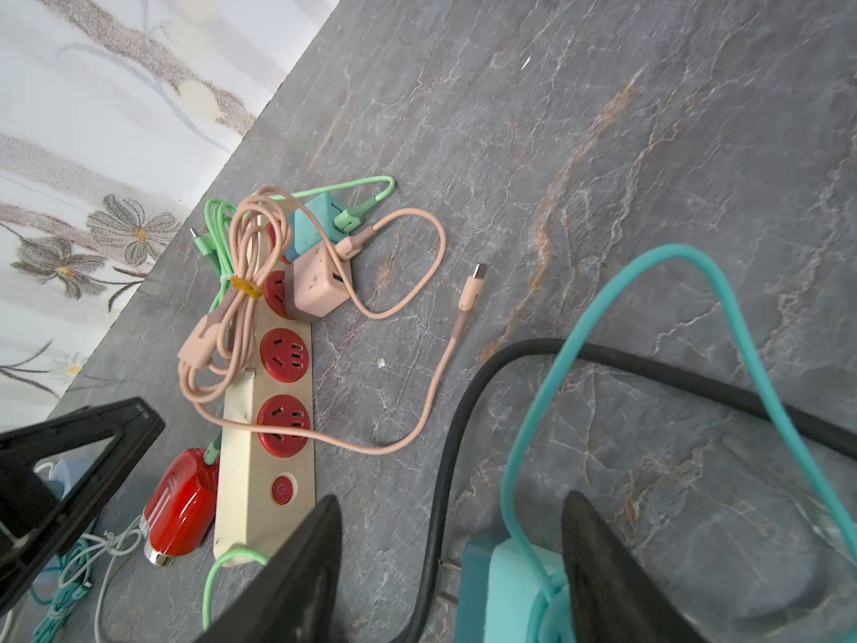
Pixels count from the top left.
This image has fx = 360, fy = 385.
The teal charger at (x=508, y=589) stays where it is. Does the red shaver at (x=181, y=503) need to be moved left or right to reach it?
right
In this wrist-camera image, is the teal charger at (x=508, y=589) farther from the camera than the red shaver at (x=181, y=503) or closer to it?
closer
